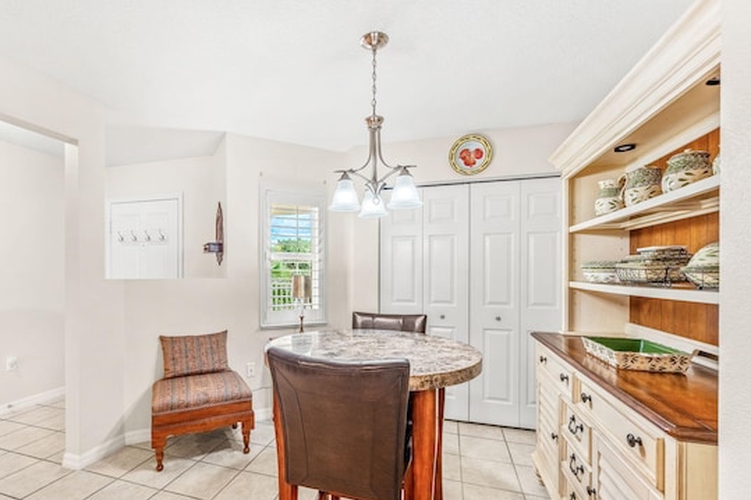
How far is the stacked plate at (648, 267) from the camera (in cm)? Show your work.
Edges: (615, 267), (687, 264)
Actual size ≈ 30.2 cm
Size in pixels = √((687 − 615)² + (267 − 264)²) = 72 px
Focal length ≈ 360 px
Depth = focal length × actual size ÷ size in pixels = 360 × 30.2 ÷ 72 = 151.0 cm
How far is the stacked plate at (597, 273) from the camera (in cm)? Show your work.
Edges: (581, 272), (616, 272)
Actual size ≈ 19.7 cm
Size in pixels = 616 − 581 = 35 px
Depth = focal length × actual size ÷ size in pixels = 360 × 19.7 ÷ 35 = 202.6 cm
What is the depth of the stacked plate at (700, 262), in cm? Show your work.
Edges: (711, 242), (710, 288)
Actual size ≈ 15.8 cm
Size in pixels = √((711 − 710)² + (288 − 242)²) = 46 px
Depth = focal length × actual size ÷ size in pixels = 360 × 15.8 ÷ 46 = 123.7 cm
